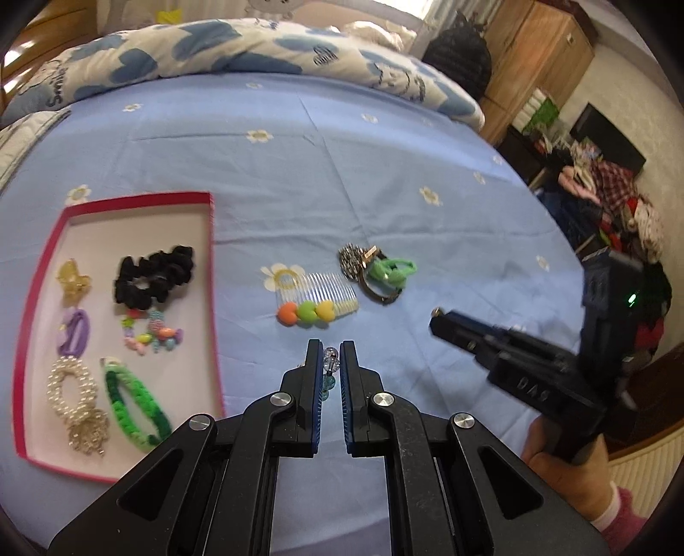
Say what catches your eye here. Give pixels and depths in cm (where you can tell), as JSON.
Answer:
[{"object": "black scrunchie", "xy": [152, 276], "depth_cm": 21.1}, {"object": "chain", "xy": [351, 261]}, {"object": "red tray", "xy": [207, 274], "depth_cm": 24.2}, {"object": "rolled quilt", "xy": [240, 56]}, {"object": "green braided band", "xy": [133, 402]}, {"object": "pearl bracelet", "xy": [71, 385]}]

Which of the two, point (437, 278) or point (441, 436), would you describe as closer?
point (441, 436)

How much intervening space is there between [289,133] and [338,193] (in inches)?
7.26

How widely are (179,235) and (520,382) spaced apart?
32.5 centimetres

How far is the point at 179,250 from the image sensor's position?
220 mm

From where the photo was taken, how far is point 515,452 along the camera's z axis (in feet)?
0.676

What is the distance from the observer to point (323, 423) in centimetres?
19.3

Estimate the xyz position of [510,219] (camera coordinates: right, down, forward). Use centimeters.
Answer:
(45.9, -16.0, 54.7)

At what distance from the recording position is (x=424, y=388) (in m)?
0.234

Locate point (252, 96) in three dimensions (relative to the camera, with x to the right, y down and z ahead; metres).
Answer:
(-0.190, -0.449, 0.505)

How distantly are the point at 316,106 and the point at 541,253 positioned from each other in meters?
0.677

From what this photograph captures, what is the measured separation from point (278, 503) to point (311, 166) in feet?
1.407

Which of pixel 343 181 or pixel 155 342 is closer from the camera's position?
pixel 155 342

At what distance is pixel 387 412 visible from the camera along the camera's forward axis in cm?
7.4

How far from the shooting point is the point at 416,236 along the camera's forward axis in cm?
37.4

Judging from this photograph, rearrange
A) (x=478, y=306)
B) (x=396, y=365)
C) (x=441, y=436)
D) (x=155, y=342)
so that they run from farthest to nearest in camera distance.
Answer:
(x=478, y=306), (x=396, y=365), (x=155, y=342), (x=441, y=436)

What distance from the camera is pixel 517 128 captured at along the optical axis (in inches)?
57.00

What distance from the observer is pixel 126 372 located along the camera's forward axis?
0.502 feet
